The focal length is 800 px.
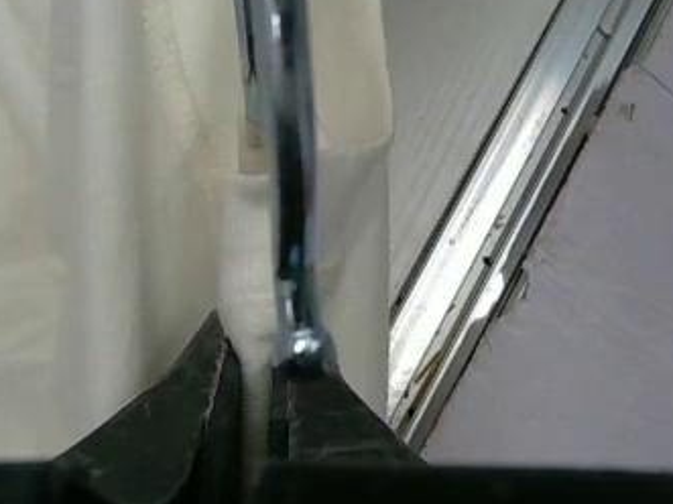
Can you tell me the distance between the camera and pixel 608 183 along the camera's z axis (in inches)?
14.84

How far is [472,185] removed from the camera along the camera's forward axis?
0.372m

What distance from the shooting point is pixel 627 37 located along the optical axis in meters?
0.386

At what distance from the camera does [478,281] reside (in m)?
0.370

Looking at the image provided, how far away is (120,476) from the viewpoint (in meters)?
0.074

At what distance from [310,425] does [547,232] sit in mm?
299

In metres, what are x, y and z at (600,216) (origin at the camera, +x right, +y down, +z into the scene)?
(0.122, -0.017, 0.376)

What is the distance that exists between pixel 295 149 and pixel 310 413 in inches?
1.70

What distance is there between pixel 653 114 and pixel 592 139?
33mm

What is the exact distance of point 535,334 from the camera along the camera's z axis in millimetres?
369

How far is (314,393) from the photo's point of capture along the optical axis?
102 mm

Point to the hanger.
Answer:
[269, 51]

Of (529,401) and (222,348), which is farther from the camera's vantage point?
(529,401)

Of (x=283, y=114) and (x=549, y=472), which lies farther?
(x=283, y=114)

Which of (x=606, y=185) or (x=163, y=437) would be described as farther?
(x=606, y=185)

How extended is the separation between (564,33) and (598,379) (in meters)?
0.163

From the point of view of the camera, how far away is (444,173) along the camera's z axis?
0.368 metres

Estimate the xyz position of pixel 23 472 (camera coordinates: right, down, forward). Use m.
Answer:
(-0.016, 0.011, 0.039)
